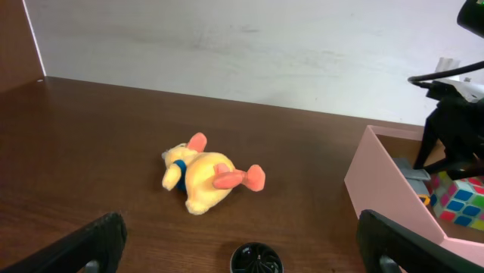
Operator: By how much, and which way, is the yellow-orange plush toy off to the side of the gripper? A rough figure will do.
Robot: 2 inches left
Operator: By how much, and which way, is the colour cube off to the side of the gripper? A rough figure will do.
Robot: 11 inches right
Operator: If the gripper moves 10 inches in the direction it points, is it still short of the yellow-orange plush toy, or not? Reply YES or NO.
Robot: NO
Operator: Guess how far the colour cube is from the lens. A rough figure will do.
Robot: 13 inches
